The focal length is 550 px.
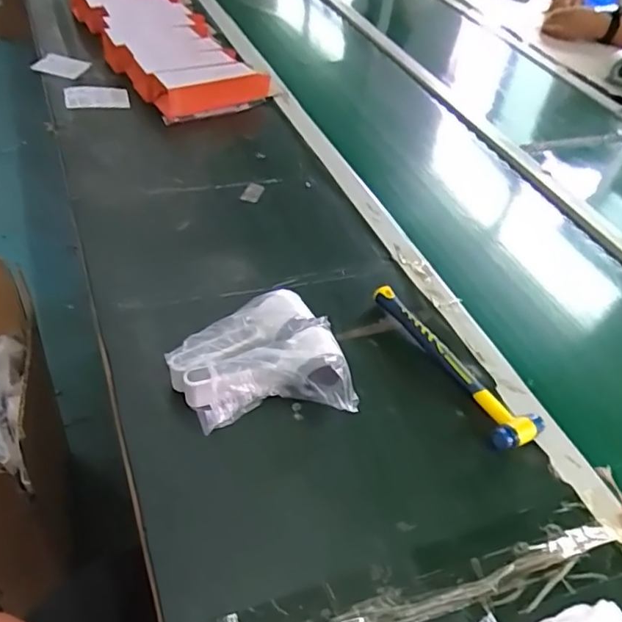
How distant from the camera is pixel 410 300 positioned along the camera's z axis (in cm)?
72.0

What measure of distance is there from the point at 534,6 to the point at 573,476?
1.603 meters

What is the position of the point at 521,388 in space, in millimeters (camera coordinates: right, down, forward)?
(236, 89, 642)

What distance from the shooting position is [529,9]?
1.742 metres

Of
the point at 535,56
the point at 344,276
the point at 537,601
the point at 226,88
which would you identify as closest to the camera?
the point at 537,601

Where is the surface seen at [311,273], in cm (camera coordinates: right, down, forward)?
(0.0, -4.8, 74.4)

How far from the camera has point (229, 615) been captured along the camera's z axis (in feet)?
1.372

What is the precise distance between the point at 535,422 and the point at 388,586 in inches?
9.57

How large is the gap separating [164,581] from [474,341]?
45.2cm

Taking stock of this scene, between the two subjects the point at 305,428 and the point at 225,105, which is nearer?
the point at 305,428

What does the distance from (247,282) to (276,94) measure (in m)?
0.497

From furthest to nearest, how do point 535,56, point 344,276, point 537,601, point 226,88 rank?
point 535,56
point 226,88
point 344,276
point 537,601

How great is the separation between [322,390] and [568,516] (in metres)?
0.260

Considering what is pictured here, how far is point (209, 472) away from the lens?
1.712 feet

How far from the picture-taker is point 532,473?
1.823ft

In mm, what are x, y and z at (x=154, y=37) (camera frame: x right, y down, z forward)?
(-303, -523, 1097)

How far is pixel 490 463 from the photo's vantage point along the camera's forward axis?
55.4cm

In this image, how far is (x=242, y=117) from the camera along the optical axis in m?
1.038

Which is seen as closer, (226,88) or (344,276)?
(344,276)

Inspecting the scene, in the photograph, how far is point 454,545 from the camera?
490 millimetres

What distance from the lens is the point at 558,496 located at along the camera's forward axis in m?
0.544

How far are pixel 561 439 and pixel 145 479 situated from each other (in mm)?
424

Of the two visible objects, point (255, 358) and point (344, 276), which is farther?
point (344, 276)
